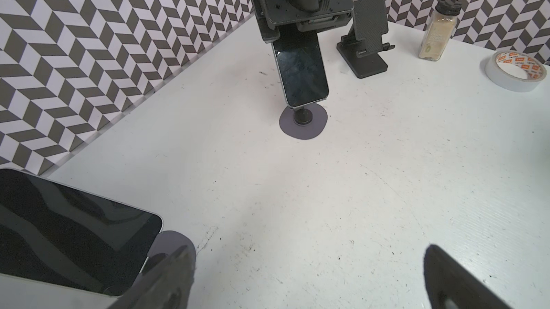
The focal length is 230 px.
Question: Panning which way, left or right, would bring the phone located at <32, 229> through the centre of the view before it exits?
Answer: left

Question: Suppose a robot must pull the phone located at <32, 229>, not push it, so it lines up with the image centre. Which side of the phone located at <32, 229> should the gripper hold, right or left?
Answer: right

